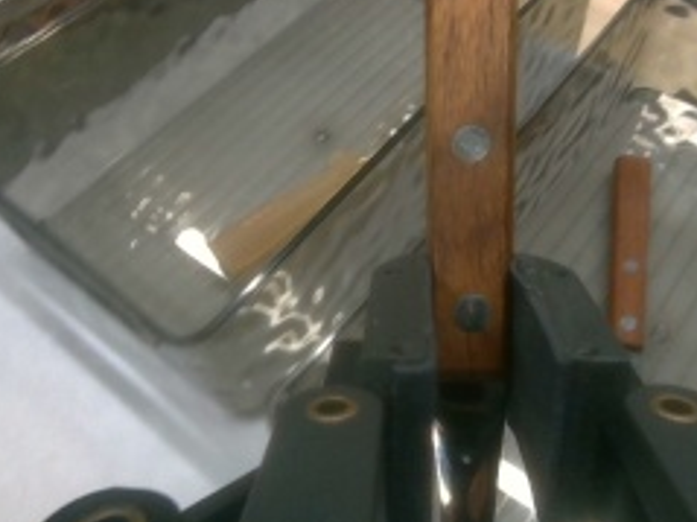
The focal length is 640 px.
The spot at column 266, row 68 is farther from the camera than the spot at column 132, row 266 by 6 cm.
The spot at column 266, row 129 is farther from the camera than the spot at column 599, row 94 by 5 cm.
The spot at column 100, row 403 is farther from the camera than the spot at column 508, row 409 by 17 cm.
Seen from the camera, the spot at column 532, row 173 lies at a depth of 25 cm.
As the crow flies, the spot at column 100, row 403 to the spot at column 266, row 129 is 15 cm.
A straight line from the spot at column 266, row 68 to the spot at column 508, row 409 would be 30 cm long.
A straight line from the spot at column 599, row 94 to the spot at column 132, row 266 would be 22 cm long.
